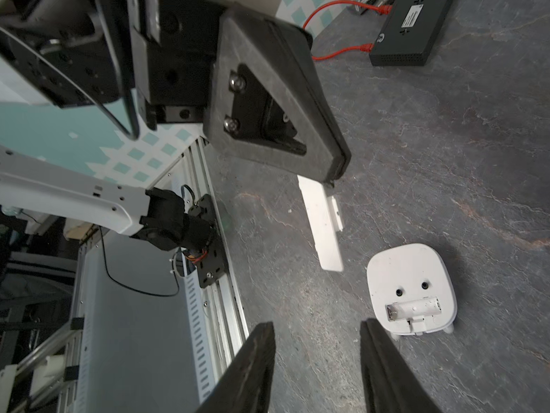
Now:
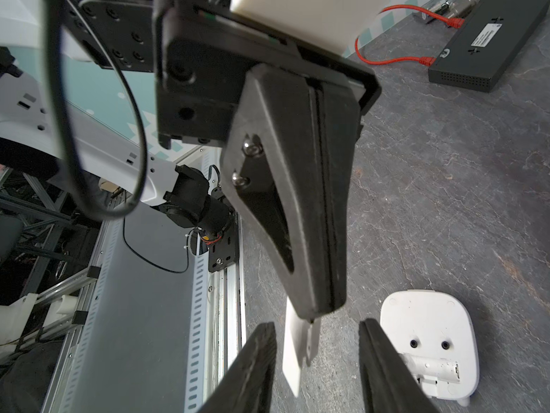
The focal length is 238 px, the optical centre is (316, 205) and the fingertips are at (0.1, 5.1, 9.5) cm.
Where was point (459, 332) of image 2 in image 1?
[434, 272]
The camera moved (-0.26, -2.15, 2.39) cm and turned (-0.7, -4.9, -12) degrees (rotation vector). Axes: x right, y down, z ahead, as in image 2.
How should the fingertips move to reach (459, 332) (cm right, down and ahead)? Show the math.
In image 1: (434, 272)
Lens distortion: small, but non-square pixels can throw off triangulation
Depth ≈ 23.3 cm
Right of the camera ≈ 14.0 cm
Down from the camera ≈ 11.6 cm
Offset = (right, down, depth) − fingertips = (14.0, 11.6, 23.3) − (0.1, 5.1, 9.5) = (13.9, 6.5, 13.8) cm
Would the fingertips close on that exact spot? no
